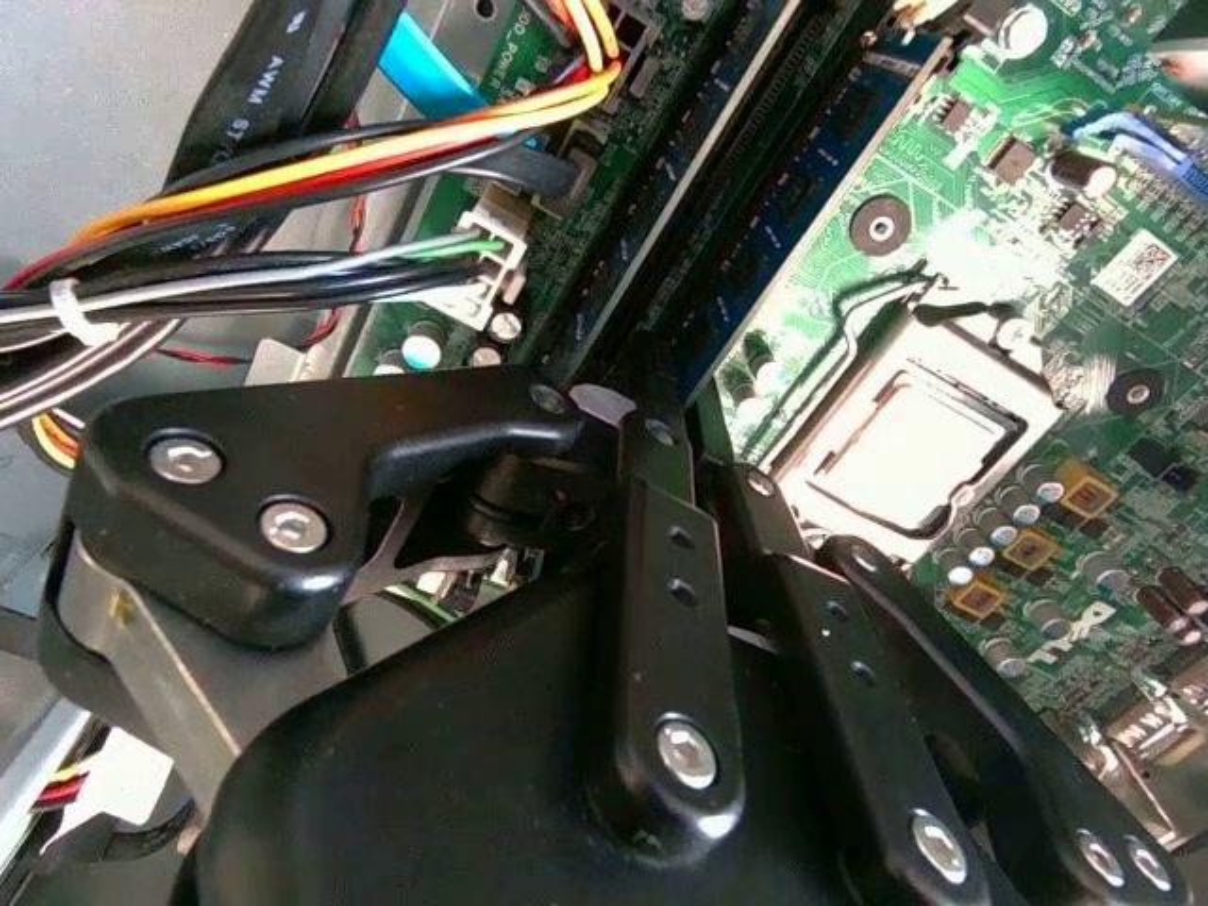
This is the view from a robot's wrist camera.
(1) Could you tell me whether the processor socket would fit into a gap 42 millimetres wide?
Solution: no
